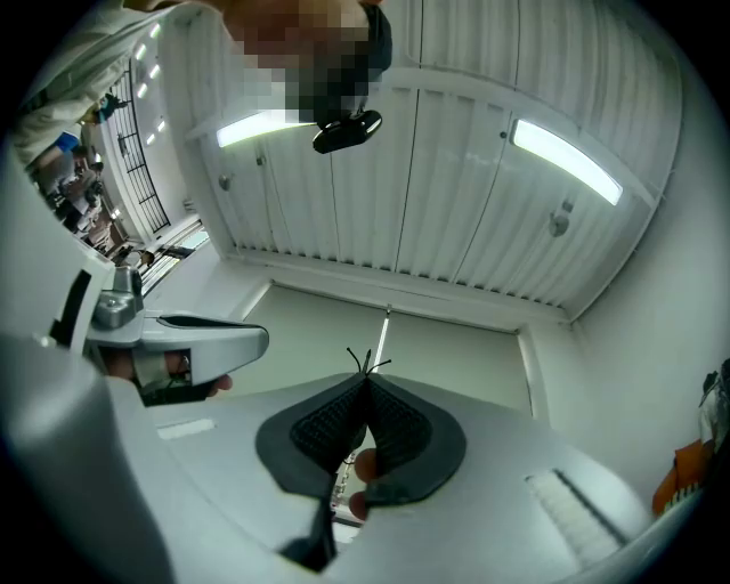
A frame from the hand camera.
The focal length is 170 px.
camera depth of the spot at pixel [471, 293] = 1851 millimetres.
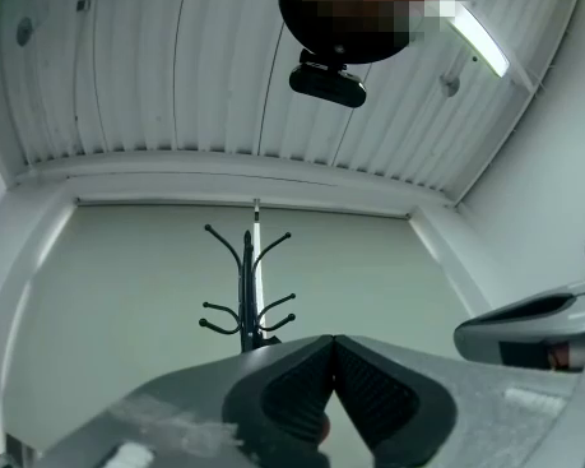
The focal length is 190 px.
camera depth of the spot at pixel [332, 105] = 1384 millimetres.
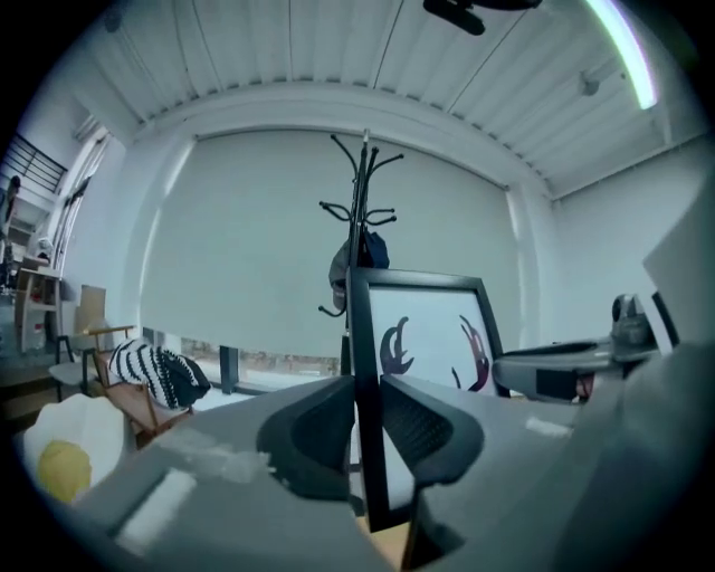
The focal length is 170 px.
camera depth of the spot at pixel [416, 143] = 1213 millimetres.
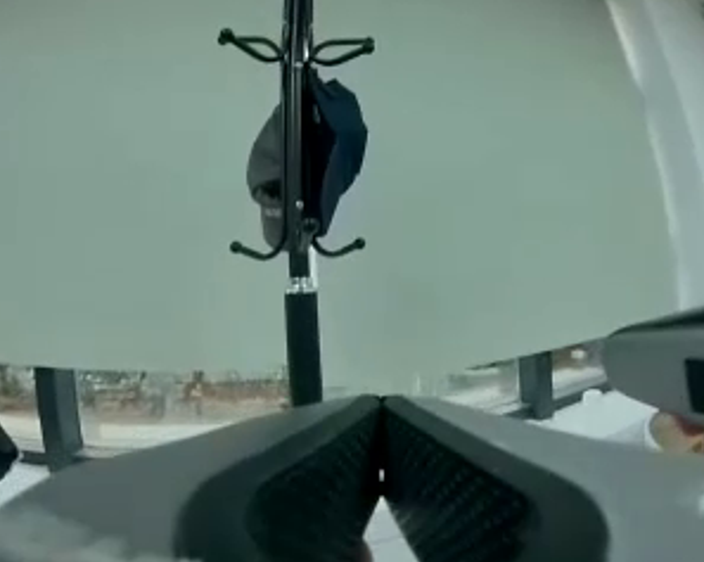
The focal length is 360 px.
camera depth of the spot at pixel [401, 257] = 1085 millimetres.
